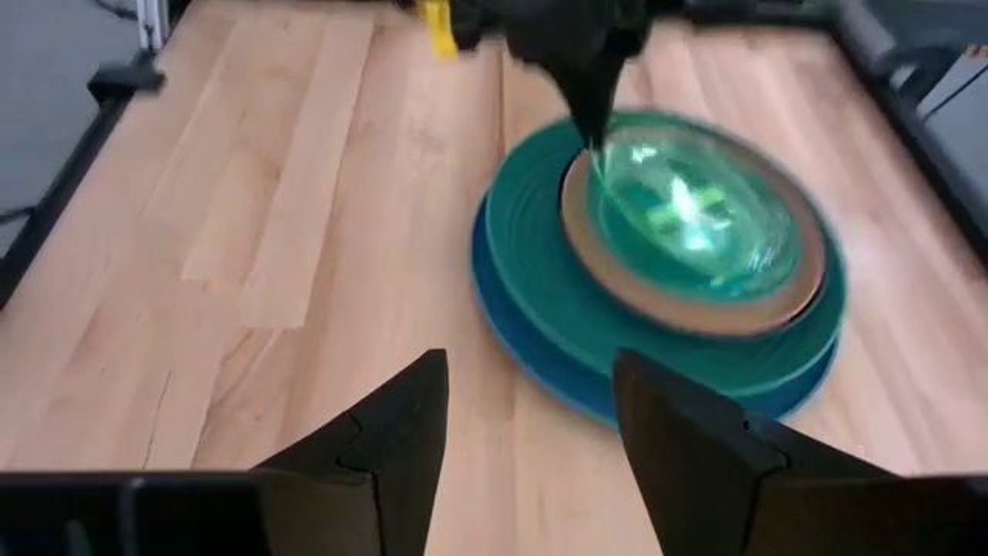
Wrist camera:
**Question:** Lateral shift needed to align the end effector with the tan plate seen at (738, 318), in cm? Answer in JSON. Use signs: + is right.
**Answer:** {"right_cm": 14.2}

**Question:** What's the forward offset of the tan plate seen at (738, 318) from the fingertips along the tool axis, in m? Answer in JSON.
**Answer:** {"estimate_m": 0.183}

